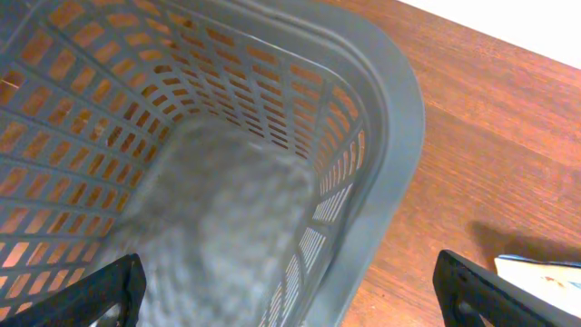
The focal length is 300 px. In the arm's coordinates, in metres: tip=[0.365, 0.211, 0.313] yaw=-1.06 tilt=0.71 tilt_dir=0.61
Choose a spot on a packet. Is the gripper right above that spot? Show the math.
Packet: pixel (545, 272)
Going straight down, the gripper lands at: (310, 245)
Offset right in the image ≈ 0.294 m
Offset up in the image ≈ -0.030 m
Image right, in the arm's axes = (cos(yaw), sin(yaw)) = (cos(-1.06), sin(-1.06)) = (0.489, -0.872)
Image up, in the arm's axes = (-sin(yaw), cos(yaw)) = (0.872, 0.489)
Move = offset right × image right + offset up × image up = 0.294 × (0.489, -0.872) + (-0.030) × (0.872, 0.489) = (0.118, -0.271) m
Target = tip + move = (0.365, 0.211) + (0.118, -0.271) = (0.483, -0.060) m
Length of the move = √(0.118² + (-0.271)²) = 0.296 m
Lined up (within 0.02 m)? 0.296 ≥ 0.02, so no
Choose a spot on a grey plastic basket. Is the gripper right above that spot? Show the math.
Grey plastic basket: pixel (399, 119)
Going straight down, the gripper lands at: (310, 245)
Offset right in the image ≈ 0.051 m
Offset up in the image ≈ 0.066 m
Image right, in the arm's axes = (cos(yaw), sin(yaw)) = (cos(-1.06), sin(-1.06)) = (0.489, -0.872)
Image up, in the arm's axes = (-sin(yaw), cos(yaw)) = (0.872, 0.489)
Move = offset right × image right + offset up × image up = 0.051 × (0.489, -0.872) + 0.066 × (0.872, 0.489) = (0.082, -0.012) m
Target = tip + move = (0.365, 0.211) + (0.082, -0.012) = (0.447, 0.199) m
Length of the move = √(0.082² + (-0.012)²) = 0.083 m
Lined up (within 0.02 m)? 0.083 ≥ 0.02, so no
